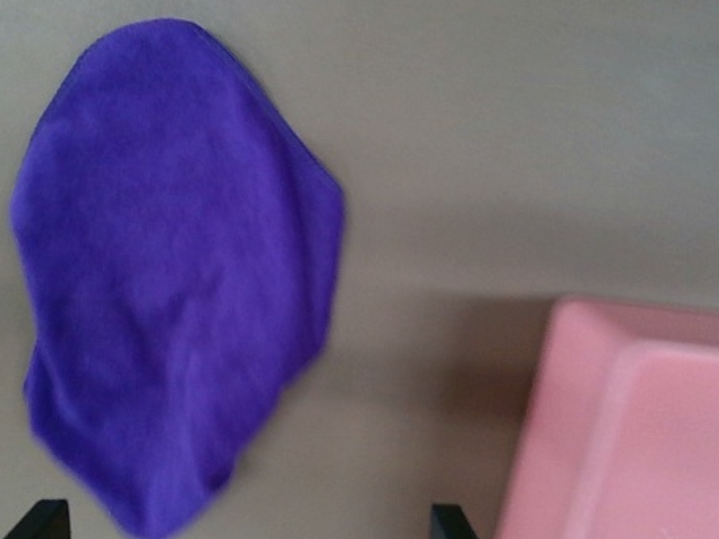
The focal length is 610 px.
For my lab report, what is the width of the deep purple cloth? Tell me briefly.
Probably around 19.1 cm.

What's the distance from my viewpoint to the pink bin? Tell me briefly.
Around 39.3 cm.

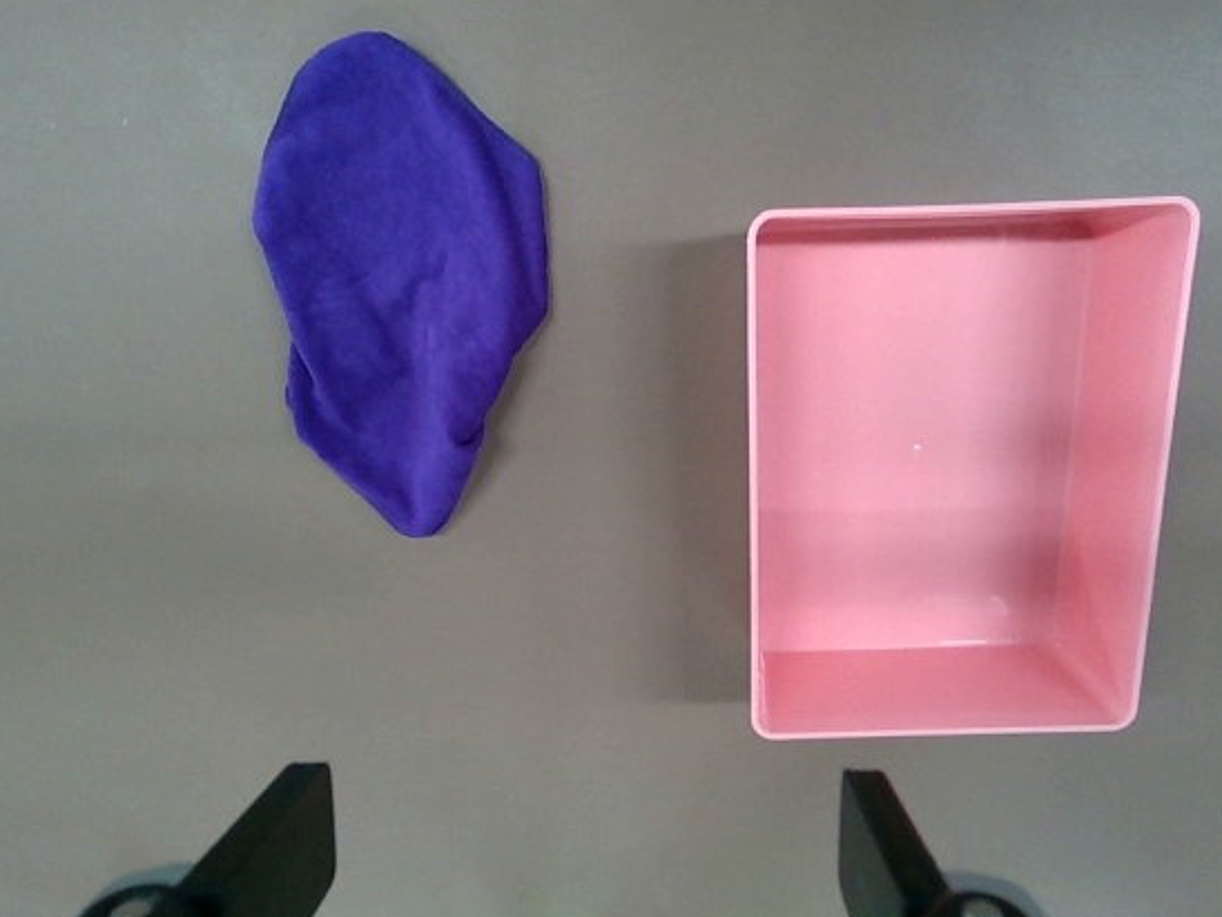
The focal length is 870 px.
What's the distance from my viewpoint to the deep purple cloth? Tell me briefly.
Around 56.1 cm.

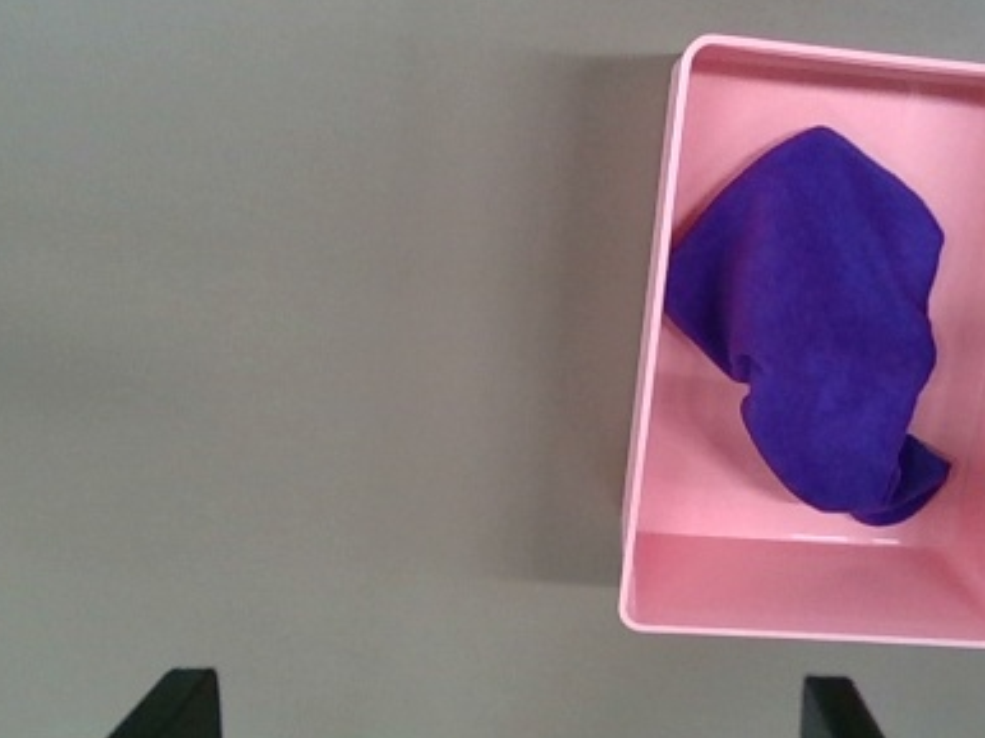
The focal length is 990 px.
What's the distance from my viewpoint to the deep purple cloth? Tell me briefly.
Around 56.9 cm.

